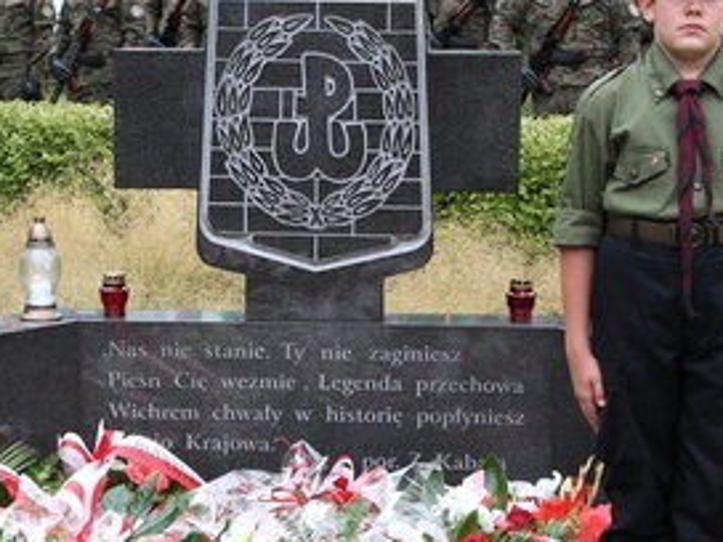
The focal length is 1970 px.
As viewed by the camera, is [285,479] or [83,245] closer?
[285,479]

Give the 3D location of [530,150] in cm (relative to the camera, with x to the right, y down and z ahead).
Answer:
(89, -64, 1054)

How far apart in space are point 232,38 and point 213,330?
1.03m

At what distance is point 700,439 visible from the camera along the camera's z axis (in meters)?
5.03

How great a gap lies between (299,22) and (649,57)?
76.5 inches

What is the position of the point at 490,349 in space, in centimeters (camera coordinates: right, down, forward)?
(42, 26, 651)

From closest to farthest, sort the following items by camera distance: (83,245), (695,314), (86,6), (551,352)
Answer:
(695,314) → (551,352) → (83,245) → (86,6)

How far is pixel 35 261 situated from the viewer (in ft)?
22.3

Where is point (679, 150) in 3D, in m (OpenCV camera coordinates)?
(0.80, -0.30, 5.01)

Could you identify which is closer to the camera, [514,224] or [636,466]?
[636,466]

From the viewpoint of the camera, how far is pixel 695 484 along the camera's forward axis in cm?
503

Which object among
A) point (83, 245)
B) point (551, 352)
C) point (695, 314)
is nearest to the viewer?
point (695, 314)

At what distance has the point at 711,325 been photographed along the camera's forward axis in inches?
197

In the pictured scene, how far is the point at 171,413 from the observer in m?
6.66

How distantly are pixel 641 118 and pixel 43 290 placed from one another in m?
2.56

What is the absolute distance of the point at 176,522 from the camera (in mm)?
4983

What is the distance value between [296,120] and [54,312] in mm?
1068

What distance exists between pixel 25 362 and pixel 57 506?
170cm

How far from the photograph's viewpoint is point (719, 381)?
502 cm

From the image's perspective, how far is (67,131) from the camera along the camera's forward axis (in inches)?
463

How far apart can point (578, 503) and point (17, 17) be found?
1222 centimetres

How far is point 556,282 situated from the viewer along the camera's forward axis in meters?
9.10

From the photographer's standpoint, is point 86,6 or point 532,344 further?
point 86,6
